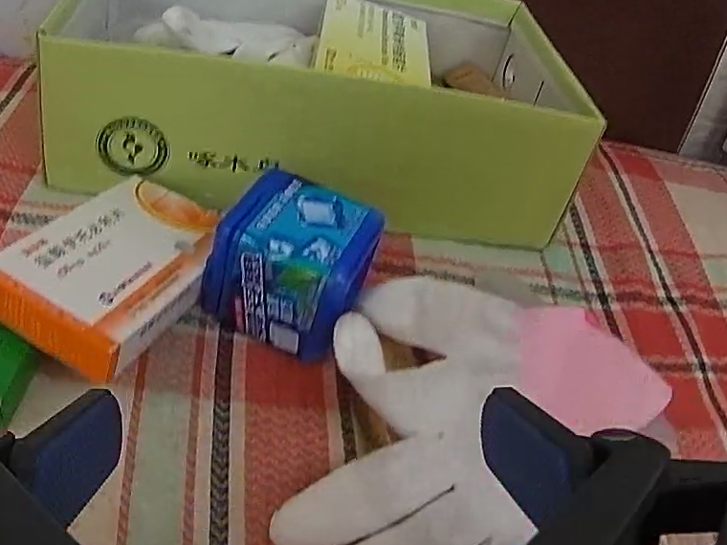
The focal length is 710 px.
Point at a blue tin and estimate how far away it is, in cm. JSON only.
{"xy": [292, 263], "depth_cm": 26.9}
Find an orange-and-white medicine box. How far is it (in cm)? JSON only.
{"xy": [100, 282], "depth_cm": 26.3}
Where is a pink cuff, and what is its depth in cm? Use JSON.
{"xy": [584, 369], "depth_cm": 26.3}
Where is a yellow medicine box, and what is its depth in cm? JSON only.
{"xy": [373, 43], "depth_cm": 40.0}
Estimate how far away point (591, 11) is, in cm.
46.5
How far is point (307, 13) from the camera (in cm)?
44.8
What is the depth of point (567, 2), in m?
0.461
